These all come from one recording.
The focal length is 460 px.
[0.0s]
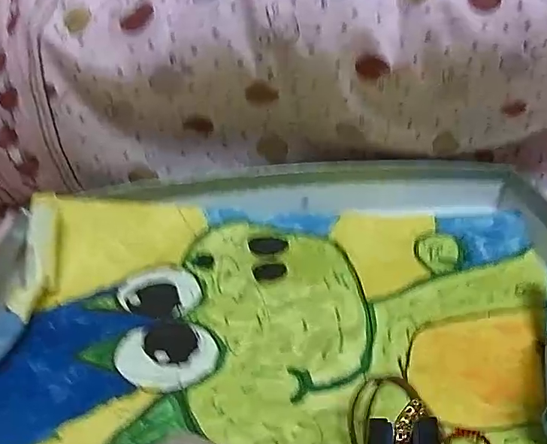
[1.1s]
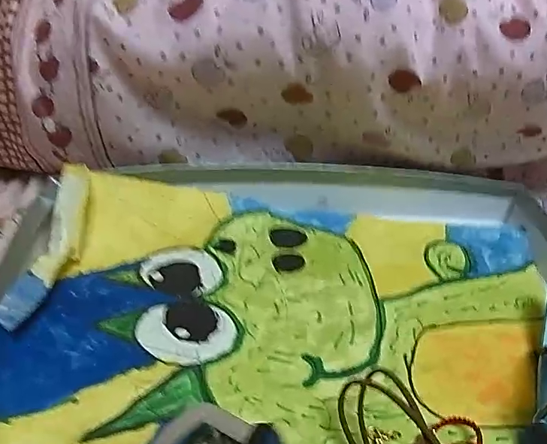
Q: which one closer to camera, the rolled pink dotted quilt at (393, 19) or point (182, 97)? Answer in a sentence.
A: Looking at the rolled pink dotted quilt at (393, 19) and point (182, 97), the camera sits closer to the rolled pink dotted quilt at (393, 19).
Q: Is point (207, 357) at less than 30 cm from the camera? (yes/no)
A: Yes.
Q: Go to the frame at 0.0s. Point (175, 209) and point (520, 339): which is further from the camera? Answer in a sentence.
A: When point (175, 209) and point (520, 339) are compared by camera distance, the farther is point (175, 209).
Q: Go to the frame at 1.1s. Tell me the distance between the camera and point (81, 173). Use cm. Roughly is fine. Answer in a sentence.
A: From where the picture was taken, point (81, 173) is about 28 cm away.
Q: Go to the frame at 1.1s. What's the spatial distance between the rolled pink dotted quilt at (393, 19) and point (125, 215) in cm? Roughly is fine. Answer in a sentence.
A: Between the rolled pink dotted quilt at (393, 19) and point (125, 215), the distance is 20 cm.
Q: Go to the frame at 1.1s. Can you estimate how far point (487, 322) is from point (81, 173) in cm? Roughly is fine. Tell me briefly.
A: The estimated distance from point (487, 322) to point (81, 173) is 27 cm.
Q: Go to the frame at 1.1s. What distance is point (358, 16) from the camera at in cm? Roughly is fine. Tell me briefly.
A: From the lens, point (358, 16) is about 24 cm away.
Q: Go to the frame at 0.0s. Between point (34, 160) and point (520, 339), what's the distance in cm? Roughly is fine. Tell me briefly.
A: Point (34, 160) and point (520, 339) sit about 32 cm from each other.
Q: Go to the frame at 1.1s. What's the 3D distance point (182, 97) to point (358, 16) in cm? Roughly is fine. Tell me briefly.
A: The 3D distance between point (182, 97) and point (358, 16) comes to 11 cm.
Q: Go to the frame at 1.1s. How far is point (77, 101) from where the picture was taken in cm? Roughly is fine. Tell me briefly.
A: Point (77, 101) appears at a camera distance of 27 cm.
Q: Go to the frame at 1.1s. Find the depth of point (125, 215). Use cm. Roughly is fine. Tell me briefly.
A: From the lens, point (125, 215) is about 29 cm away.
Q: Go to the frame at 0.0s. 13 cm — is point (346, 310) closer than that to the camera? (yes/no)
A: No.
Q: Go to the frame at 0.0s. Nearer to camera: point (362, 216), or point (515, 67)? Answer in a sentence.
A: Comparing point (362, 216) and point (515, 67), the smaller distance from the camera belongs to point (515, 67).
